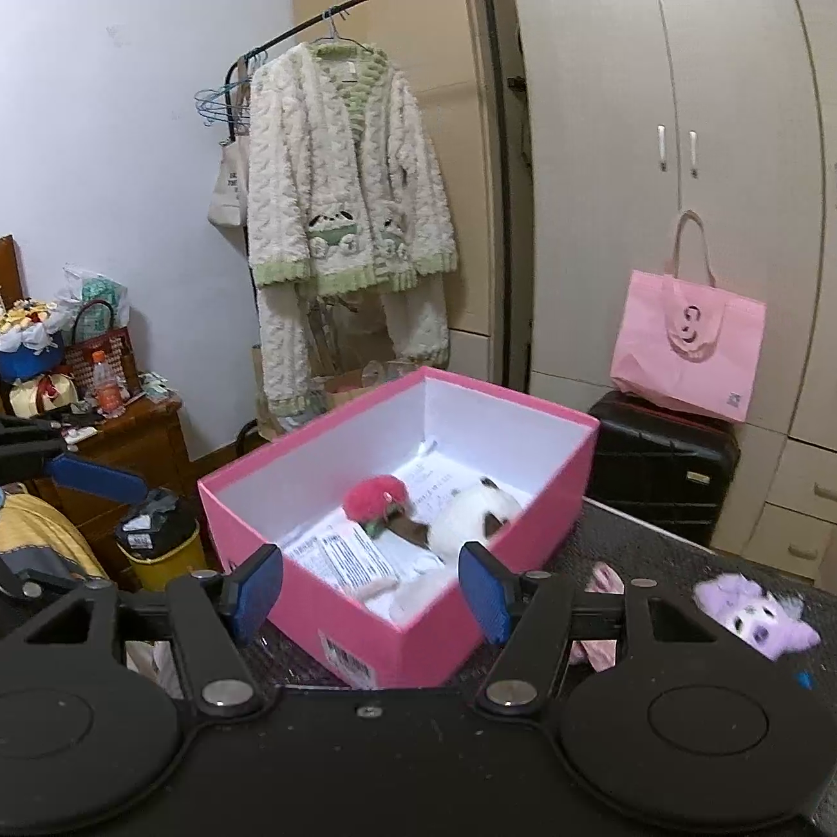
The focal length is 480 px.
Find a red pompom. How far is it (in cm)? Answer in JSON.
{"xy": [366, 504], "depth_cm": 43.1}
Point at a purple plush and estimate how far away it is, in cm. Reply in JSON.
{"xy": [763, 620], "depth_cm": 25.4}
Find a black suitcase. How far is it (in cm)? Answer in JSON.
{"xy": [663, 466], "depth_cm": 83.1}
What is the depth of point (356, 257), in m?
1.05
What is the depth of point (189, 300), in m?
1.47
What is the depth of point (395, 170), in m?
1.07
